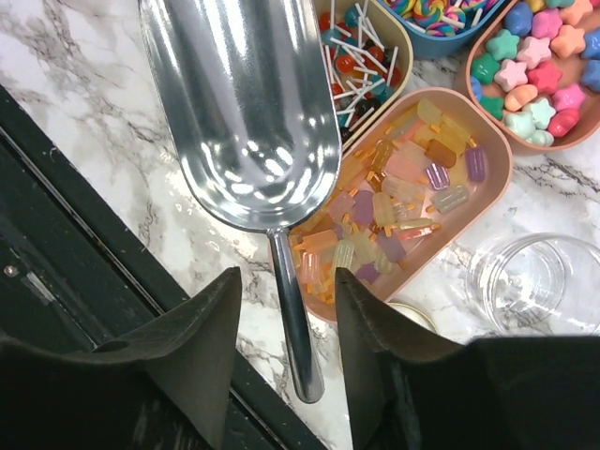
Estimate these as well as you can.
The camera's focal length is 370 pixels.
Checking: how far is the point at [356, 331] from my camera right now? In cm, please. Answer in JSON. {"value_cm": 9.6}
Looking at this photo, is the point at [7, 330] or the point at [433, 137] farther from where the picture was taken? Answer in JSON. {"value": "point at [7, 330]"}
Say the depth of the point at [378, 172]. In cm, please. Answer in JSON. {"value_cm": 29.7}
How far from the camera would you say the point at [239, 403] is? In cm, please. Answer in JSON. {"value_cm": 33.6}
